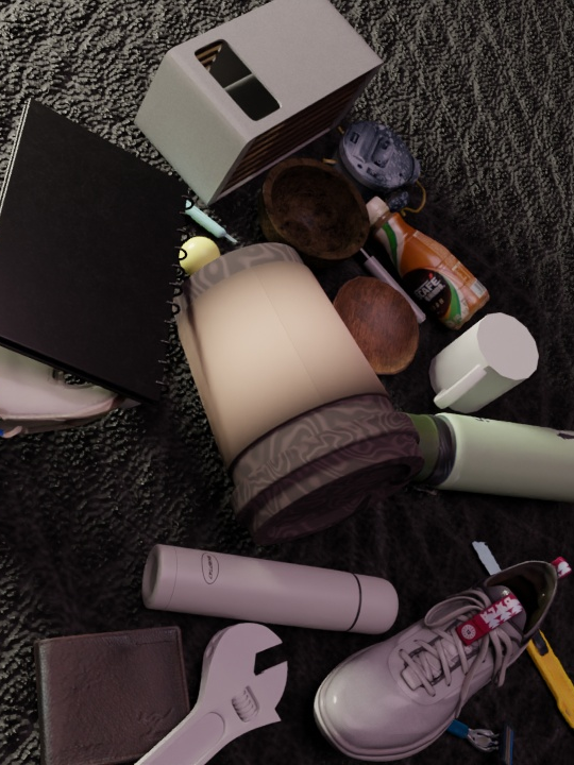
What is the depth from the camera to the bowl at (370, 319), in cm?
101.4
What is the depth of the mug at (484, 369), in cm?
100.9
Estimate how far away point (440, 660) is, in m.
0.781
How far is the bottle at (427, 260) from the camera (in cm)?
106.1
